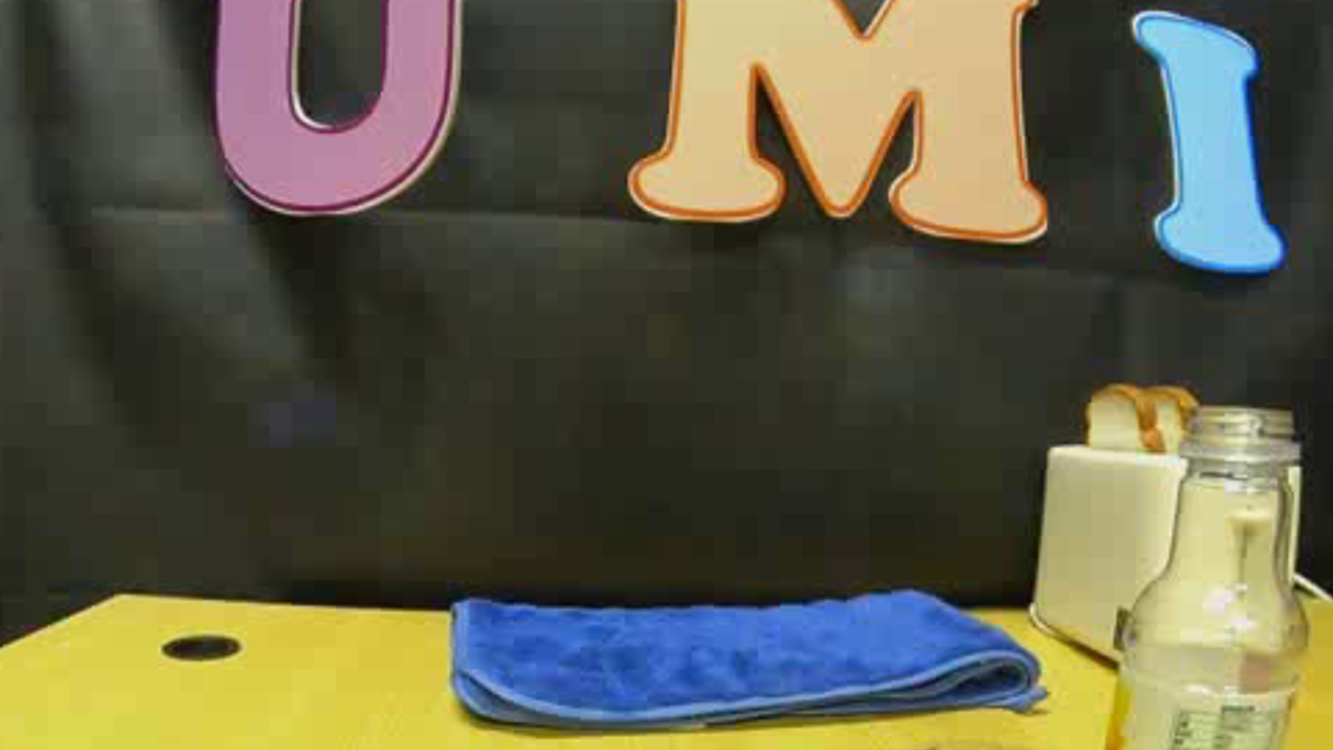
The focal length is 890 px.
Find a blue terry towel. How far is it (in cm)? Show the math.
Pixel: (881, 654)
Endpoints: (454, 666), (1026, 652)
Apparent size = sqrt((1026 - 454)^2 + (666 - 652)^2) = 572 px
Physical size ≈ 31.4 cm
Distance from the camera = focal length * physical size / apparent size = 890 * 31.4 / 572 = 48.9 cm
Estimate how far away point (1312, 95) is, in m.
0.666
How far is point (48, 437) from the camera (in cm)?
59.3
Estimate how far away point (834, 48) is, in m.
0.608
